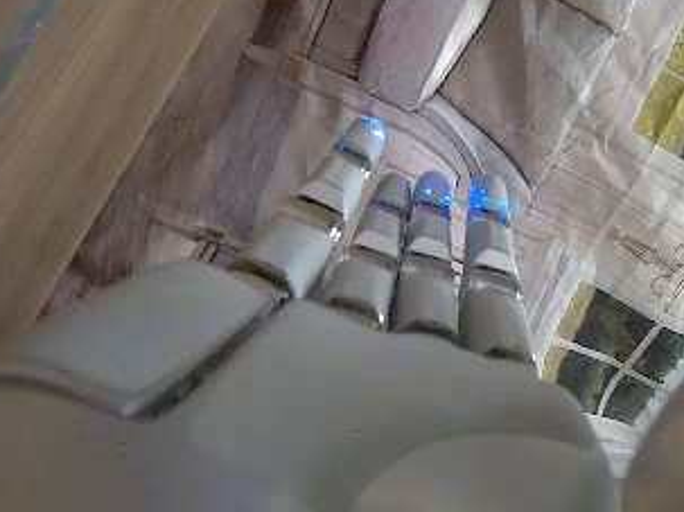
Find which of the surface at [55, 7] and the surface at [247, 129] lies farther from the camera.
the surface at [247, 129]
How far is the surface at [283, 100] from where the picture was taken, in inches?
~21.1 inches
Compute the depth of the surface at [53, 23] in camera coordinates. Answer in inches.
~13.6 inches
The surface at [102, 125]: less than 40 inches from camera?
yes
